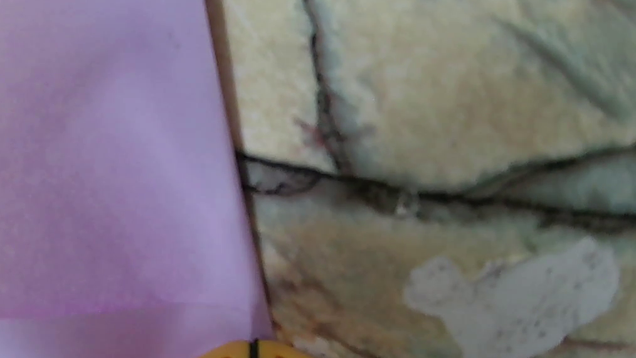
- what in-plane offset gets the end effector aligned with the paper at (74, 250) in the wrist cam view
- left: 43mm and up: 20mm
